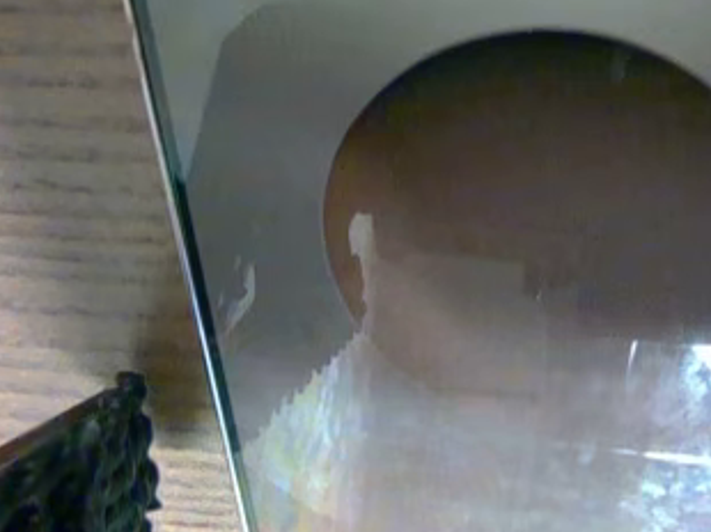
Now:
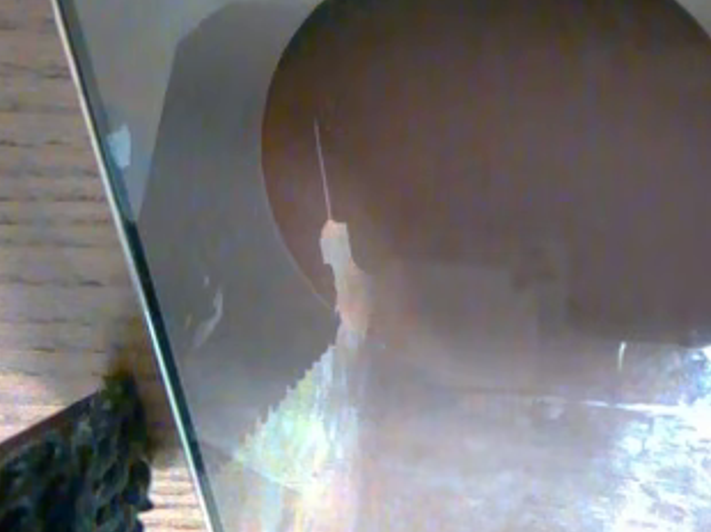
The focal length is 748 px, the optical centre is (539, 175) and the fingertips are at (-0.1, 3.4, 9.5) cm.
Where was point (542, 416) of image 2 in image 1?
[571, 459]
